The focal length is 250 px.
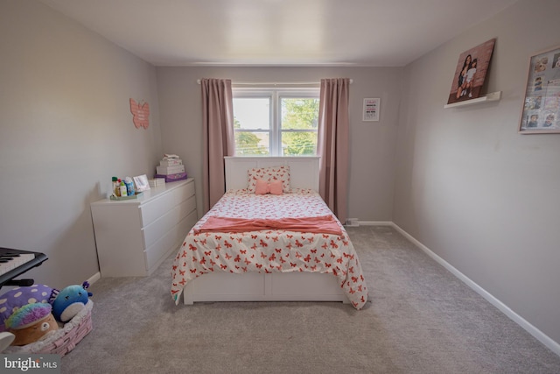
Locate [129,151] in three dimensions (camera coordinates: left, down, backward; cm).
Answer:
(178, -41, -293)

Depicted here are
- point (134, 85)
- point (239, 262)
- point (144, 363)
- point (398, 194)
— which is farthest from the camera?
point (398, 194)

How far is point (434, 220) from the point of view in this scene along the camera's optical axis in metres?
2.84

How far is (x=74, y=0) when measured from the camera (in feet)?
5.98

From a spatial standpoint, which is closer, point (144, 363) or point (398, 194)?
point (144, 363)

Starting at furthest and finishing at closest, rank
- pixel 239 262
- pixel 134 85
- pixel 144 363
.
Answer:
1. pixel 134 85
2. pixel 239 262
3. pixel 144 363

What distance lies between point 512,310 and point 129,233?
3272 millimetres

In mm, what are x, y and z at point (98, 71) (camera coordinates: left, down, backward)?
(1769, -1125, -2422)

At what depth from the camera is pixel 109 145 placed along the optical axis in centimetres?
260

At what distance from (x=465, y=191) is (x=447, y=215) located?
365mm

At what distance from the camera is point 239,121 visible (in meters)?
3.73

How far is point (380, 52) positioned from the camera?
2963 millimetres

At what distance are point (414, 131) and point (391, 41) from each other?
1.18 meters

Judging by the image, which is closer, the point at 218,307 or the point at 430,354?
the point at 430,354

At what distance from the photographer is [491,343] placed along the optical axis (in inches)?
64.9

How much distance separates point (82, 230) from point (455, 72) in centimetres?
384

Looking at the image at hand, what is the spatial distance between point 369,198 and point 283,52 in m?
2.39

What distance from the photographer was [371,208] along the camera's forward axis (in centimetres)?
387

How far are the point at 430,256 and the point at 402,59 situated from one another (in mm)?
2486

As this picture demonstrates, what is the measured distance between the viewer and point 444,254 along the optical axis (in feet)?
8.74

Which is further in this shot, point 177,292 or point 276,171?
point 276,171

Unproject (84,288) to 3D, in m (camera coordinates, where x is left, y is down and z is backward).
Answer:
(1.44, 0.75, -1.83)

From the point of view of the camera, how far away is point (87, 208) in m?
2.29
